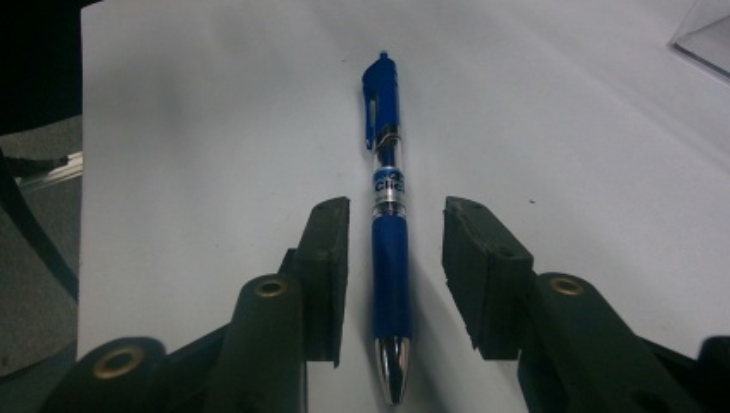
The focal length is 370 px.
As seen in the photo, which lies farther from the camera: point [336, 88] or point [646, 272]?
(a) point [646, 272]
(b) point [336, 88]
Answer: (b) point [336, 88]
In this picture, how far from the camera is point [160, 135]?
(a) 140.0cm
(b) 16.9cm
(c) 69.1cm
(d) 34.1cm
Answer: (b) 16.9cm
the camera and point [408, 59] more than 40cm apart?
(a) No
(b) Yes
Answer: (a) No
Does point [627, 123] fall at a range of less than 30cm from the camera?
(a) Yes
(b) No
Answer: (a) Yes
